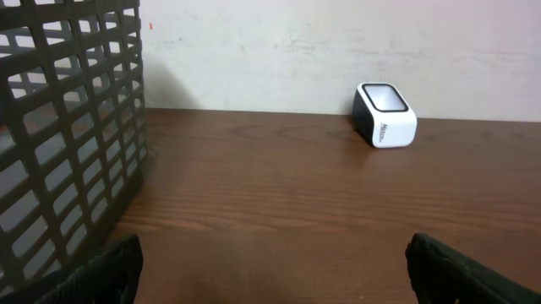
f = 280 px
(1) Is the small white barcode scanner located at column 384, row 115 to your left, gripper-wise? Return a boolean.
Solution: False
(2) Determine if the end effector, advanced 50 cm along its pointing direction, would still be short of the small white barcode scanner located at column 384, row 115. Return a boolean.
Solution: False
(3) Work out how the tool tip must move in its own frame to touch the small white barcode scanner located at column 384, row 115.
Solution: Right 19.5 cm, down 7.9 cm and forward 38.7 cm
